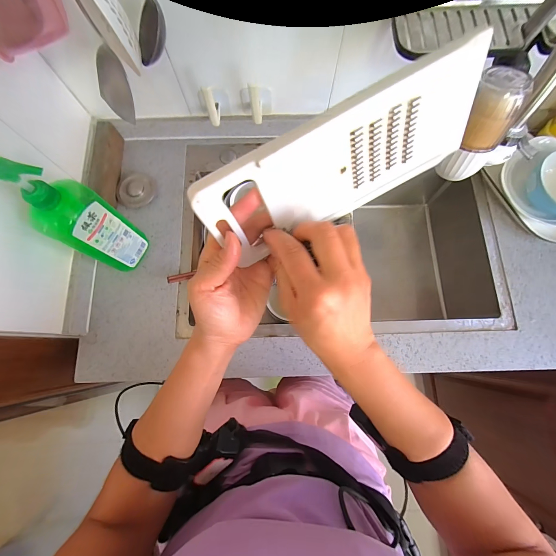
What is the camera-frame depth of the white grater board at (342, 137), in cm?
24.0
